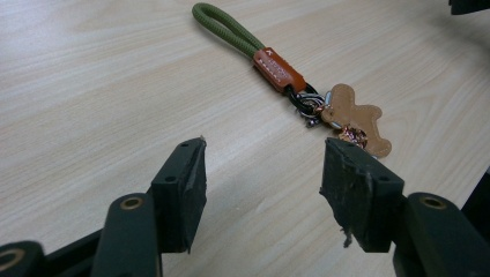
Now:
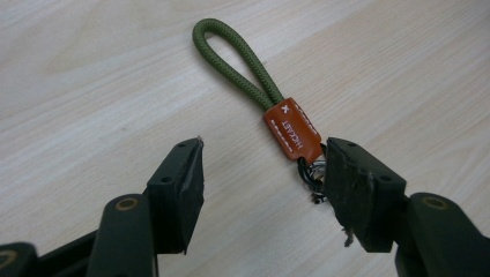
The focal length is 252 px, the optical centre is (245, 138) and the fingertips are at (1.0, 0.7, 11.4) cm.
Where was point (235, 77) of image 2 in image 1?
[226, 35]
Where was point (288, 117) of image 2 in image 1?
[272, 57]
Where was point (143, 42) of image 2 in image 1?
[154, 18]
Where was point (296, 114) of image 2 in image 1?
[278, 57]
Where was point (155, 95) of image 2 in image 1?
[162, 48]
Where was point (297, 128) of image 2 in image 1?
[281, 65]
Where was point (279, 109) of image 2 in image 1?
[264, 52]
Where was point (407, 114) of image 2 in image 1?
[371, 71]
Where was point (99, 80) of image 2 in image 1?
[117, 37]
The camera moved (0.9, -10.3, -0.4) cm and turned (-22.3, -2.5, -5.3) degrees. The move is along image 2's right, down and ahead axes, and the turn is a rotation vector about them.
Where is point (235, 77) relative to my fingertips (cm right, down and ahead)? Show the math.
In image 1: (226, 35)
Lens distortion: small
Corrected for the turn = (226, 35) rotated by (22.3, 2.5, 5.3) degrees = (251, -111)
Disparity in y = -111 - 77 = -188 px
Pixels from centre = -111 - 138 = -249 px
Depth = (focal length * move down - pixels from centre * move ahead) / disparity = (252 * (-10.3) - (-249) * (-0.4)) / (-188) = (-2595.6 - 99.6) / (-188) = -2695.2 / (-188) = 14.3 cm
Right of the camera = (x - centre x) * depth / focal length = (235 - 245) * 14.3 / 252 = -0.6 cm
Down from the camera = (y - centre y) * depth / focal length = (77 - 138) * 14.3 / 252 = -3.5 cm
Offset = (right, down, depth) - fingertips = (-0.6, -3.5, 14.3) - (1.0, 0.7, 11.4) = (-1.6, -4.2, 2.9) cm
Between the fingers? no
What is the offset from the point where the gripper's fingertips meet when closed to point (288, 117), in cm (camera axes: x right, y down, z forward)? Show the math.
In image 1: (272, 57)
Lens distortion: small
Corrected for the turn = (272, 57) rotated by (22.3, 2.5, 5.3) degrees = (306, -71)
Disparity in y = -71 - 117 = -188 px
Pixels from centre = -71 - 138 = -209 px
Depth = (focal length * move down - pixels from centre * move ahead) / disparity = (252 * (-10.3) - (-209) * (-0.4)) / (-188) = (-2595.6 - 83.6) / (-188) = -2679.2 / (-188) = 14.3 cm
Right of the camera = (x - centre x) * depth / focal length = (288 - 245) * 14.3 / 252 = 2.4 cm
Down from the camera = (y - centre y) * depth / focal length = (117 - 138) * 14.3 / 252 = -1.2 cm
Offset = (right, down, depth) - fingertips = (2.4, -1.2, 14.3) - (1.0, 0.7, 11.4) = (1.4, -1.9, 2.9) cm
Between the fingers? no
